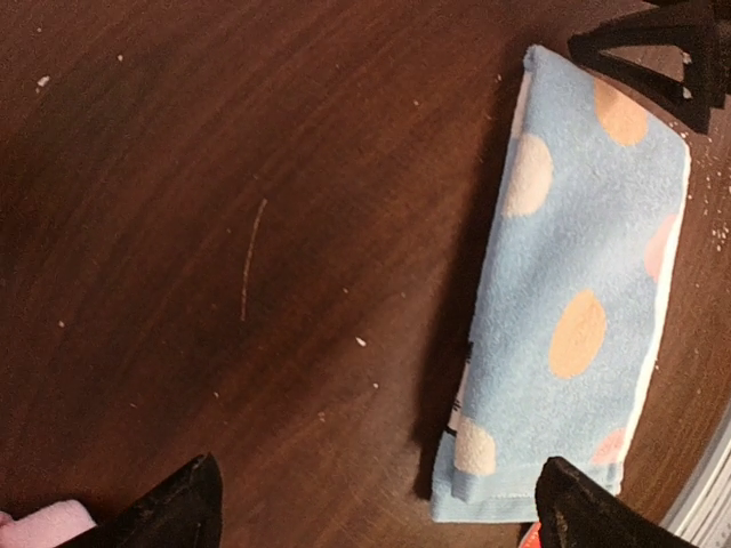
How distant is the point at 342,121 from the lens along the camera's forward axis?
0.17 metres

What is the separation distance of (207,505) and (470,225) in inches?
6.25

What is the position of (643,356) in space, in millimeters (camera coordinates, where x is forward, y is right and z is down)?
(182, 154, 41)

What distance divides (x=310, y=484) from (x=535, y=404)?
115mm

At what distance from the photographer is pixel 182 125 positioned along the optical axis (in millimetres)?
159

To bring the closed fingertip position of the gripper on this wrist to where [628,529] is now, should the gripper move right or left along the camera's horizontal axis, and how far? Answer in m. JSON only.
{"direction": "right", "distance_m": 0.048}

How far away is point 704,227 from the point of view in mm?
213

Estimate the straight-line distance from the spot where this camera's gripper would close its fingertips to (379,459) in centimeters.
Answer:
8.5

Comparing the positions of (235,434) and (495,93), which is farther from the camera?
(495,93)

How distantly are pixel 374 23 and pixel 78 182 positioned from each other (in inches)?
6.92

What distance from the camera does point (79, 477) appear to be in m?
0.15

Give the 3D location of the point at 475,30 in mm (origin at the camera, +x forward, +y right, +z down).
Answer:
(184, 58, -148)

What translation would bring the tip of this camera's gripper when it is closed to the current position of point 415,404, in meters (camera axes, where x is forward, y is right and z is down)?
(0.083, 0.018, 0.003)

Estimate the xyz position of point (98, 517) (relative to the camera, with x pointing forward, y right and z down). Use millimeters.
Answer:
(148, -153, 128)

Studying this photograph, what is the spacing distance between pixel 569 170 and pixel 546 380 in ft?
0.34

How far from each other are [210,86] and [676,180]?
0.27 meters

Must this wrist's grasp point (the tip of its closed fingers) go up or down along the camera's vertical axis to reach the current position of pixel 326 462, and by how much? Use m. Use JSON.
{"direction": "down", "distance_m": 0.031}

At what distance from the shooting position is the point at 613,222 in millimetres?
176

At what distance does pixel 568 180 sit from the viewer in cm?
17.1

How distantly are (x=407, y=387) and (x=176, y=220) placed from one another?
13.2cm

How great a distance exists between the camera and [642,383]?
0.598ft

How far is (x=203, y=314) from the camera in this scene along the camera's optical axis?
16.1cm

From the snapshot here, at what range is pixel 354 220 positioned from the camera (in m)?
0.17
